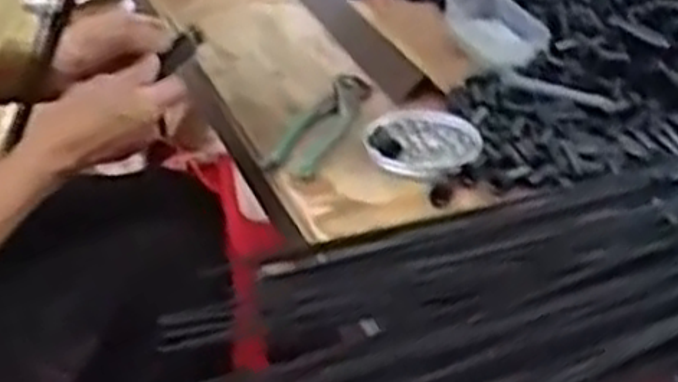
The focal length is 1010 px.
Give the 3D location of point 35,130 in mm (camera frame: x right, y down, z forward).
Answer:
(-229, -46, 781)

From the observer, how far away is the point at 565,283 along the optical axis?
0.59 metres

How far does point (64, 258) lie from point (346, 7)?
36.4cm

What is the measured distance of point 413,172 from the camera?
74.5 centimetres

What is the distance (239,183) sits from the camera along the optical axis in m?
1.20

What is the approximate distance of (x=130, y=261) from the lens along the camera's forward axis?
83.7cm

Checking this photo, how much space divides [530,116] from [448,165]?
0.10 m

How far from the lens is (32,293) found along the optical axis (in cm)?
85.3

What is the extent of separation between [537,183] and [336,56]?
28.2 cm

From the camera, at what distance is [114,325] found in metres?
0.81

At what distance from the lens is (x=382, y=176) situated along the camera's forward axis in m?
0.76

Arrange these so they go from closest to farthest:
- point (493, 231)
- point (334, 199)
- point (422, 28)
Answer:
1. point (493, 231)
2. point (334, 199)
3. point (422, 28)

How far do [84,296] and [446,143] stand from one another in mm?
316

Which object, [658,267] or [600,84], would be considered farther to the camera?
[600,84]

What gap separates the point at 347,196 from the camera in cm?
74.4

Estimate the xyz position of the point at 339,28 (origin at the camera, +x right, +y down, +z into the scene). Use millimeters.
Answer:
(0, -158, 976)

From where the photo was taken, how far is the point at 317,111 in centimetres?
83.0

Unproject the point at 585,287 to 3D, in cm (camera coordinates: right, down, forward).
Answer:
(14.4, 5.7, 58.4)

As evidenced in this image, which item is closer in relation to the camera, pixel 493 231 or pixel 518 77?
pixel 493 231

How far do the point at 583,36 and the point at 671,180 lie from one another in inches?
9.89

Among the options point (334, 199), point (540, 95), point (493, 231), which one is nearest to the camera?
point (493, 231)

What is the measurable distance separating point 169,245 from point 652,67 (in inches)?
16.93

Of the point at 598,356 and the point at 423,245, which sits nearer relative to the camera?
the point at 598,356
